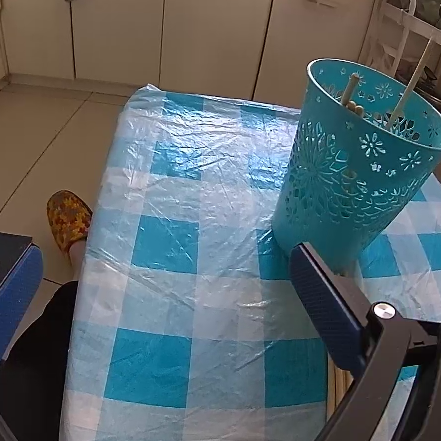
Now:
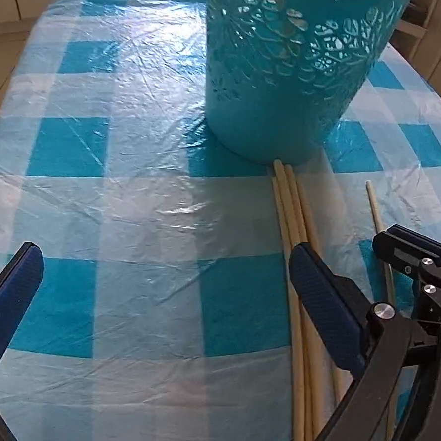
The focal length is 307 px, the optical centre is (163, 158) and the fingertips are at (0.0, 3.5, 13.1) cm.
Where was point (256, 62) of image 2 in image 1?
[326, 207]
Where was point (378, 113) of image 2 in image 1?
[402, 225]
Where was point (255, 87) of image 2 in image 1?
[321, 222]
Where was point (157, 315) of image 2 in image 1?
[234, 379]
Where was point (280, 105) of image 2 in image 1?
[336, 235]
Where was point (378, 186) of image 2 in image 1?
[395, 288]
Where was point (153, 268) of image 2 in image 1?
[232, 345]
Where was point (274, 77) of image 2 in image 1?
[337, 218]
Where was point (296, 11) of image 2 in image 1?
[362, 181]
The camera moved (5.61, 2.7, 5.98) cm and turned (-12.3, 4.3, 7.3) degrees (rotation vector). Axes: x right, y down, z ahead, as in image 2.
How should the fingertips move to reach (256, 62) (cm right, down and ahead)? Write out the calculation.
In image 1: (326, 207)
Lens distortion: too large to triangulate
Depth by eye ≈ 15.0 cm
Right of the camera ≈ 4.9 cm
Down from the camera ≈ -5.0 cm
Offset = (right, down, depth) - fingertips = (4.9, -5.0, 15.0) - (0.0, 3.5, 13.1) = (4.9, -8.5, 1.9) cm
Between the fingers? no
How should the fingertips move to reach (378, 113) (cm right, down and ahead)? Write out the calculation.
In image 1: (402, 225)
Lens distortion: too large to triangulate
Depth by eye ≈ 25.1 cm
Right of the camera ≈ 21.7 cm
Down from the camera ≈ -4.6 cm
Offset = (right, down, depth) - fingertips = (21.7, -4.6, 25.1) - (0.0, 3.5, 13.1) = (21.7, -8.1, 12.0) cm
Between the fingers? no
